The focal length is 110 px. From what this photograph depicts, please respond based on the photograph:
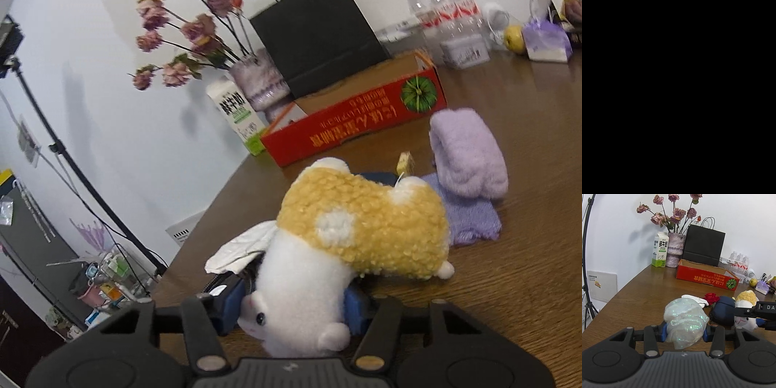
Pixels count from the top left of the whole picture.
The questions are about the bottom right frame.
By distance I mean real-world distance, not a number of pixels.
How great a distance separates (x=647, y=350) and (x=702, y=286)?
475 mm

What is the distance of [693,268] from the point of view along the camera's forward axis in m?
0.520

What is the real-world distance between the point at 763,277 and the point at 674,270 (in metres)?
0.825

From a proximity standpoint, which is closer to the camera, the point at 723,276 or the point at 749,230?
the point at 723,276

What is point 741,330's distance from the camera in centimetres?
8.6

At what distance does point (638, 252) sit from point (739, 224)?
86.9cm

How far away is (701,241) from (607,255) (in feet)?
2.689

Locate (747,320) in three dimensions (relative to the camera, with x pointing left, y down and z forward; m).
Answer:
(-0.140, 0.060, 0.192)

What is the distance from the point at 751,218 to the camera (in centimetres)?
65.8

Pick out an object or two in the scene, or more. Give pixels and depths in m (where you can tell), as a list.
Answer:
- navy pouch [724, 311]: 0.283 m
- open red cardboard box [706, 279]: 0.538 m
- plush [745, 322]: 0.193 m
- white cloth [696, 299]
- milk carton [660, 251]: 0.675 m
- crumpled iridescent plastic bag [685, 321]: 0.113 m

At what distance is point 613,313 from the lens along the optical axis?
243 mm

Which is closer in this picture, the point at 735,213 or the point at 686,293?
the point at 686,293

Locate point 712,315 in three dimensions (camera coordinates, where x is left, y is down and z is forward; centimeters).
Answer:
(-9.0, 6.7, 28.7)

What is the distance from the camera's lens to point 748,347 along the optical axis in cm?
5.6

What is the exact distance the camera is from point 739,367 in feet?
0.135

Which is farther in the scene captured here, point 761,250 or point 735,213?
point 761,250

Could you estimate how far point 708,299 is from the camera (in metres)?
0.336

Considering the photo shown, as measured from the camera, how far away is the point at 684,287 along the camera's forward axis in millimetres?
467
